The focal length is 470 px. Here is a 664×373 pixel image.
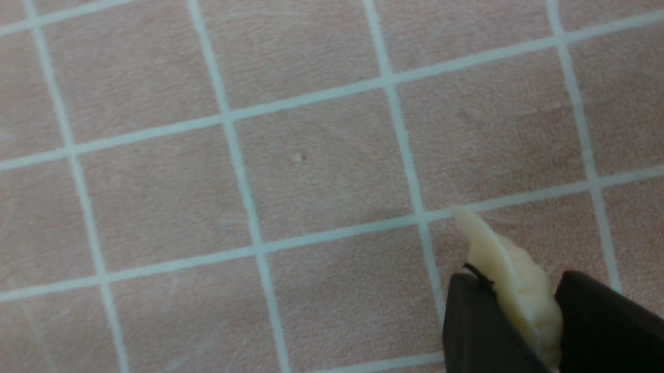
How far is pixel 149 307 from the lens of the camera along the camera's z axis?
0.147 metres

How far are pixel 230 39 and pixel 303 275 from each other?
75 mm

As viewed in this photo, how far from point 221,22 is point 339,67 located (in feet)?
0.126

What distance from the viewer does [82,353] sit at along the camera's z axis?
0.149 meters

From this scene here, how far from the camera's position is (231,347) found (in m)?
0.145

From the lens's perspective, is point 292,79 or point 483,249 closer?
point 483,249

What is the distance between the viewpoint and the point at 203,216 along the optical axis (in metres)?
0.144

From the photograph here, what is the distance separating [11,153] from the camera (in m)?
0.149

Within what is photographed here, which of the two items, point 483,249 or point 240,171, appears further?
point 240,171

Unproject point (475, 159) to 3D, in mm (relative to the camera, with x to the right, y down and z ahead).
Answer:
(41, -10, 137)

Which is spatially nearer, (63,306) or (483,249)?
(483,249)

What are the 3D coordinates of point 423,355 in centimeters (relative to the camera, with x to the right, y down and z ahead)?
(2.6, 4.9, 14.0)

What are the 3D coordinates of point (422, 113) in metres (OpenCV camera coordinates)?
(0.026, -0.023, 0.138)

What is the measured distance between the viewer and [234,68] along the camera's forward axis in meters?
0.142

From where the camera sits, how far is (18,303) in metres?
0.150

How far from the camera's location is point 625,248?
13.4 cm

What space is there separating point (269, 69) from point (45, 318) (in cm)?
10.6

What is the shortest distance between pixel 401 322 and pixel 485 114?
0.066 metres

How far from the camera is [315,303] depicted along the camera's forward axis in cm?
14.3

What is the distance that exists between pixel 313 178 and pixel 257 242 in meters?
0.026

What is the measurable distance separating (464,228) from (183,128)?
8.9 centimetres
